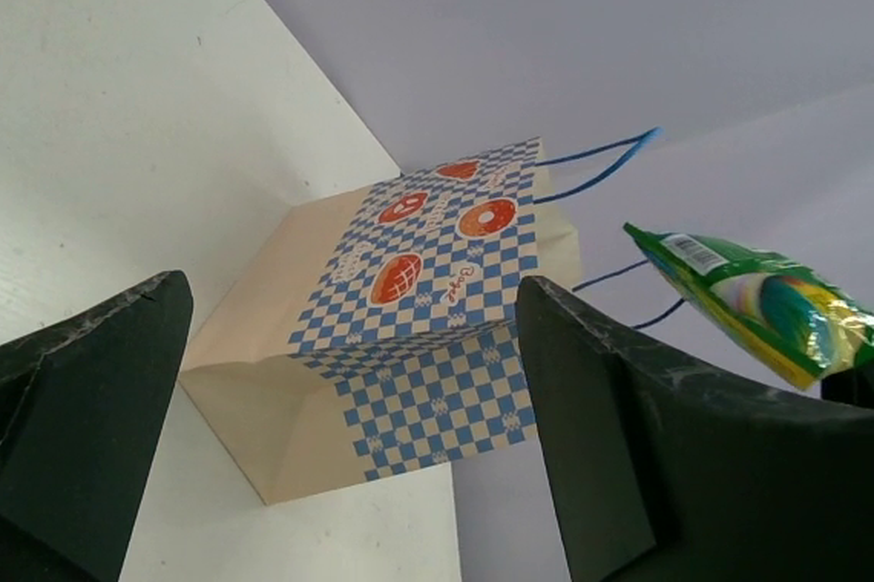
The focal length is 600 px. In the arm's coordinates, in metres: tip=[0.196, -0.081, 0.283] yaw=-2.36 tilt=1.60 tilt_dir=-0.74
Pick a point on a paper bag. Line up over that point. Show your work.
Paper bag: pixel (414, 307)
Where the gripper would land: left of the image
Gap right in the image ≈ 0.205 m
Gap up in the image ≈ 0.139 m
Image right, in the arm's axes = (cos(yaw), sin(yaw)) = (cos(-2.36), sin(-2.36)) = (-0.710, -0.704)
Image up, in the arm's axes = (-sin(yaw), cos(yaw)) = (0.704, -0.710)
Move = gap right * image right + gap up * image up = 0.205 * (-0.710, -0.704) + 0.139 * (0.704, -0.710) = (-0.048, -0.243) m
New position = tip + move = (0.196, -0.081) + (-0.048, -0.243) = (0.148, -0.324) m
Length of the move = sqrt((-0.048)^2 + (-0.243)^2) = 0.248 m
Lined up before the move (within 0.02 m)? 0.248 >= 0.02, so no
